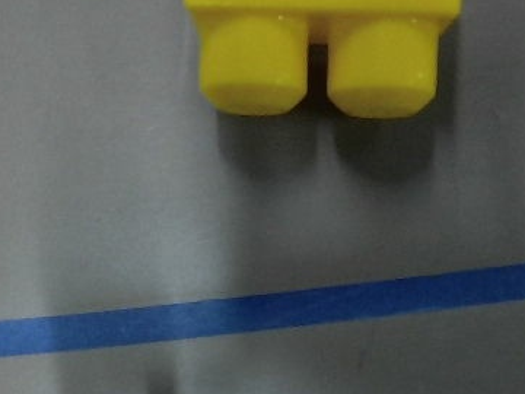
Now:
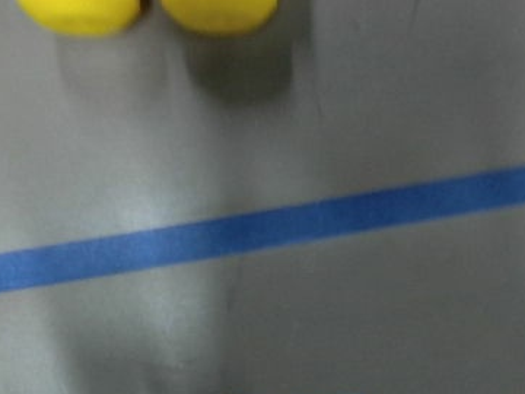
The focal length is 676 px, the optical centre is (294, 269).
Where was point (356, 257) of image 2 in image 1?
[481, 328]
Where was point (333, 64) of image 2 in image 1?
[471, 147]
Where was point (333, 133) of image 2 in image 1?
[467, 211]
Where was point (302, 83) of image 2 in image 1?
[441, 164]
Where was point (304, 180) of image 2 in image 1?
[436, 253]
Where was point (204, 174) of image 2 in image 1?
[344, 243]
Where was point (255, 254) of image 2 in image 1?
[386, 320]
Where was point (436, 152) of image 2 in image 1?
out of view
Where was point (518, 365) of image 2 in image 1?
out of view
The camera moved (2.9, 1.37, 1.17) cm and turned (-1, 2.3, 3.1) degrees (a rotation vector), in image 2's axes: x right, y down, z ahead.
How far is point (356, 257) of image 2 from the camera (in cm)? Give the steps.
Match in image 1: (481, 328)
Lens distortion: small
With the camera's turn undone = (481, 328) rotated by (1, -2.3, -3.1) degrees = (454, 306)
Disparity in x = 454 − 356 = 98 px
Pixels from centre = 454 − 294 = 160 px
Depth = (focal length × move right − pixels from centre × move ahead) / disparity = (676 × 2.9 − 160 × 1.17) / 98 = (1960.4 − 187.2) / 98 = 1773.2 / 98 = 18.1 cm
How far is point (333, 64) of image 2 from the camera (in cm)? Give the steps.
Match in image 1: (471, 147)
Lens distortion: small
With the camera's turn undone = (471, 147) rotated by (1, -2.3, -3.1) degrees = (436, 127)
Disparity in x = 436 − 333 = 103 px
Pixels from centre = 436 − 294 = 142 px
Depth = (focal length × move right − pixels from centre × move ahead) / disparity = (676 × 2.9 − 142 × 1.17) / 103 = (1960.4 − 166.14) / 103 = 1794.26 / 103 = 17.4 cm
